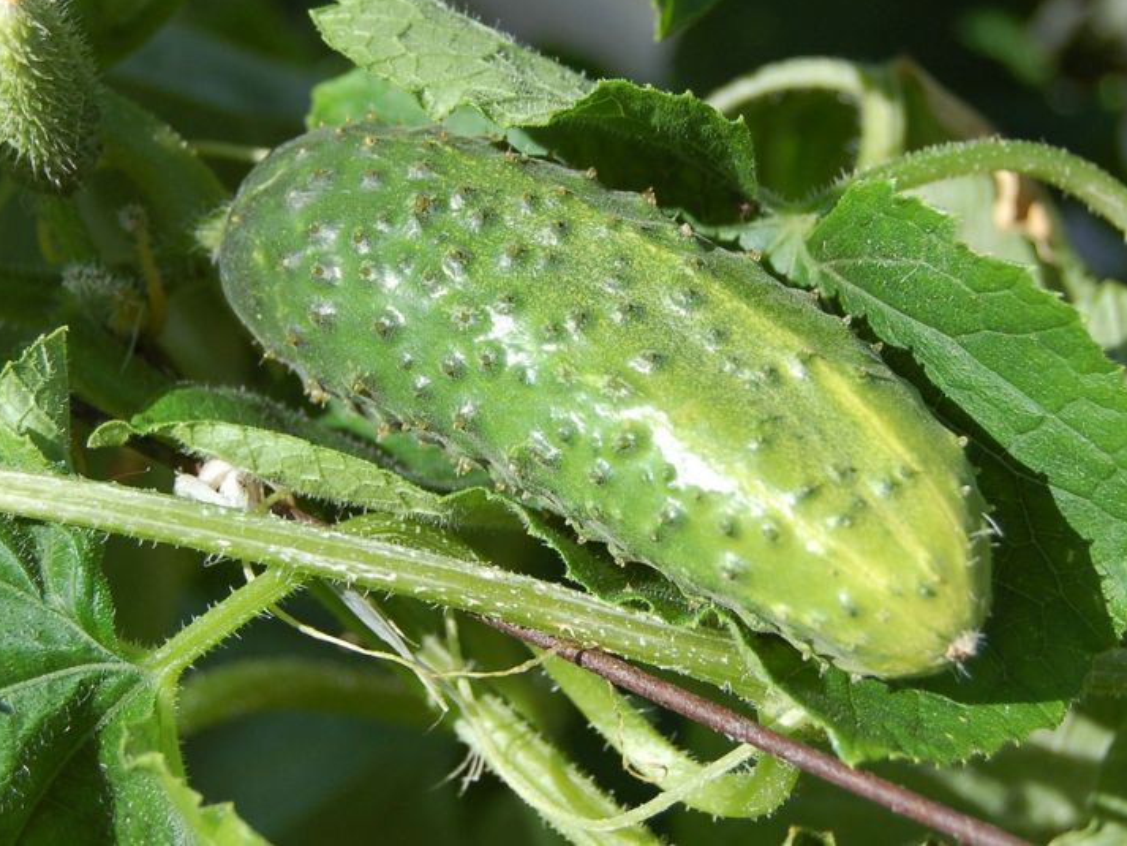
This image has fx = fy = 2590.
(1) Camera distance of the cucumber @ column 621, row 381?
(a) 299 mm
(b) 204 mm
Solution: a
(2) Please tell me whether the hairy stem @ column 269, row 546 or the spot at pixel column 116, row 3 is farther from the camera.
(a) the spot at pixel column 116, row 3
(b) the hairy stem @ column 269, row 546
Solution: a
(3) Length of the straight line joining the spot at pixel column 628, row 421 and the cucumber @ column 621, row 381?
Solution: 5 mm
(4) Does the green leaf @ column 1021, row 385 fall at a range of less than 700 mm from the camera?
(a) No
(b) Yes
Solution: b
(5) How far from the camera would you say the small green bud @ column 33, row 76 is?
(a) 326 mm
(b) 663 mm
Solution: a
